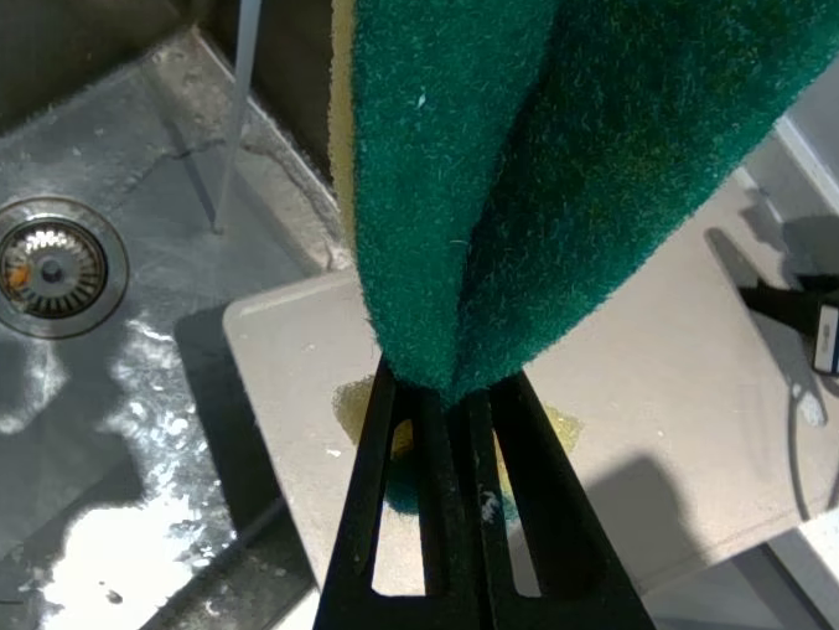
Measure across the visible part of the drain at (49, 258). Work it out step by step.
Actual size ≈ 11.3 cm
Edges: (49, 197), (49, 337)
Apparent size = 337 - 197 = 140 px
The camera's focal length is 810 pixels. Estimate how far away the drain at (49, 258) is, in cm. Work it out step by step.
Distance = focal length * actual size / apparent size = 810 * 11.3 / 140 = 65.4 cm
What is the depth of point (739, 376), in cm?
50.1
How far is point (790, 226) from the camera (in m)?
0.56
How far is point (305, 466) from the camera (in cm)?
42.4
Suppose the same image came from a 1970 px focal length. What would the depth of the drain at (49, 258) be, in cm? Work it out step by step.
Distance = focal length * actual size / apparent size = 1970 * 11.3 / 140 = 159.0 cm
